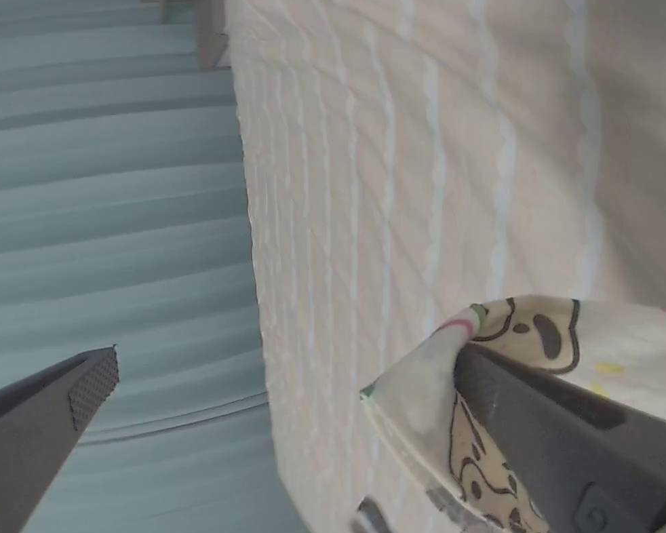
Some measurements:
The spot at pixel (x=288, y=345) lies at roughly 91 cm from the camera.
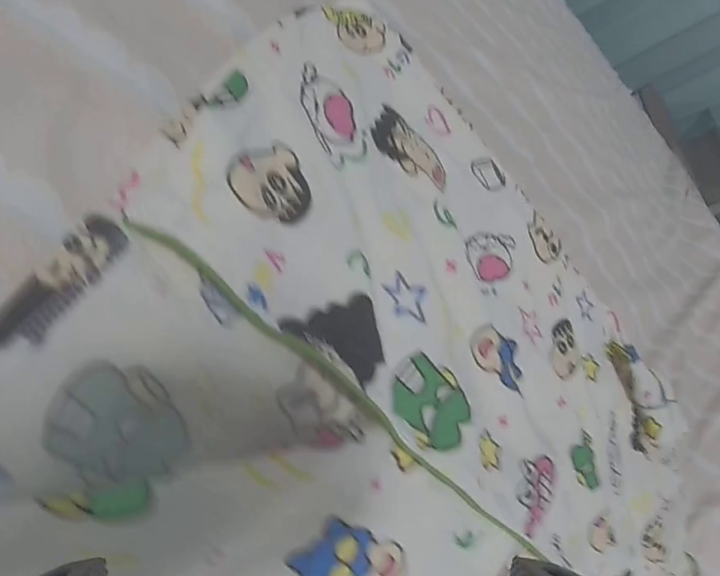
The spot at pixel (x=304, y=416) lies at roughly 16 cm from the camera.
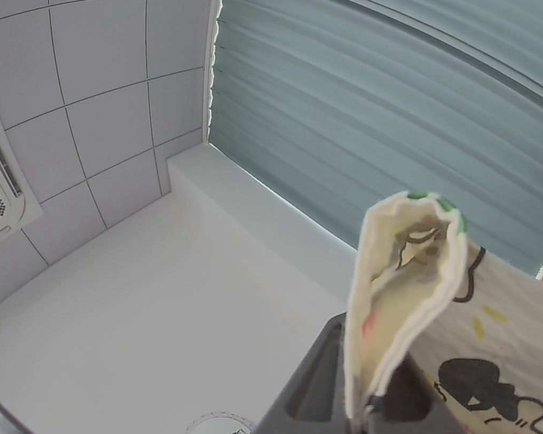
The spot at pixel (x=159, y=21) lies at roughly 157 cm from the camera.
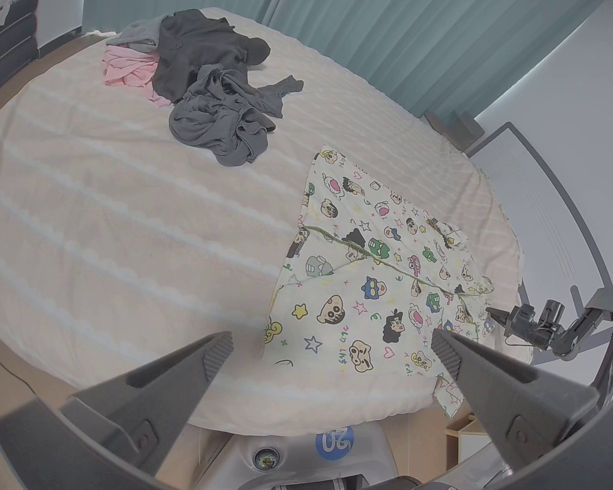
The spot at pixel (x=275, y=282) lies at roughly 29 cm from the camera.
